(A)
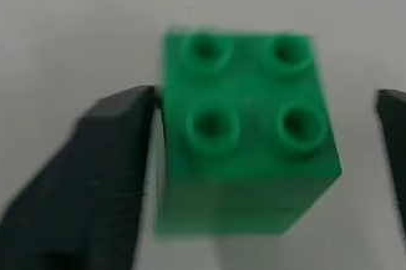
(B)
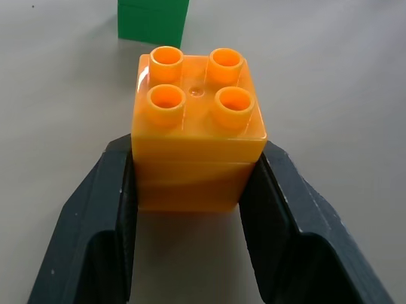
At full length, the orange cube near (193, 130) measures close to 5 cm.
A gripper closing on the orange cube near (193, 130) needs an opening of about 3 cm.
